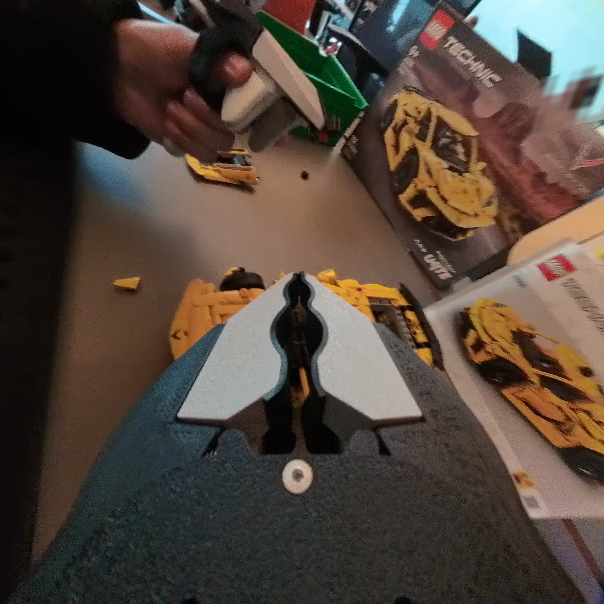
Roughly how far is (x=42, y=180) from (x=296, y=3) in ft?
3.325

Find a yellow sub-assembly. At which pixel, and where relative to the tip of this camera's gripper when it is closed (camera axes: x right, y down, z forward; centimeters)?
[225,170], offset (-10.2, -16.3, 19.0)

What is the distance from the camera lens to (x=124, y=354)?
0.644ft

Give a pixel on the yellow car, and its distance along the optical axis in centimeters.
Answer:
(202,304), 20.1 centimeters

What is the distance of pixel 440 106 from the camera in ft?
1.385

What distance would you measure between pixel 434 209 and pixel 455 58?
22.4 centimetres

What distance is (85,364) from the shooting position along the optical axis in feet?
0.596

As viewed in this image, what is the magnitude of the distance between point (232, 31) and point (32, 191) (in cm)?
19.9

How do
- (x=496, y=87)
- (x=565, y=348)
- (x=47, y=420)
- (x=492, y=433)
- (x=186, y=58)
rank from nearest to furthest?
(x=47, y=420)
(x=186, y=58)
(x=565, y=348)
(x=492, y=433)
(x=496, y=87)

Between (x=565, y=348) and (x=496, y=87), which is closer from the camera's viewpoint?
(x=565, y=348)

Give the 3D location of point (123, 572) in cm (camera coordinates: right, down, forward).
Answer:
(-2.7, 4.1, 3.9)

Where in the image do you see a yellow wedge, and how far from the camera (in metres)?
[127,282], 0.218 metres

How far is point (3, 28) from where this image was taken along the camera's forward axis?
0.170m

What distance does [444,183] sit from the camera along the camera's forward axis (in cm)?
43.5

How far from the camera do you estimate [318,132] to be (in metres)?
0.171

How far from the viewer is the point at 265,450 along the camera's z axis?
0.207m

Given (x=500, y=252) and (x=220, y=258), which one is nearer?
(x=220, y=258)

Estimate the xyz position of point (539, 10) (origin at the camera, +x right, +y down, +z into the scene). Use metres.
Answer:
(2.821, -3.456, 3.008)

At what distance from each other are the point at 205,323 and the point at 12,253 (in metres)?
0.141

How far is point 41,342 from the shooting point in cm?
16.5
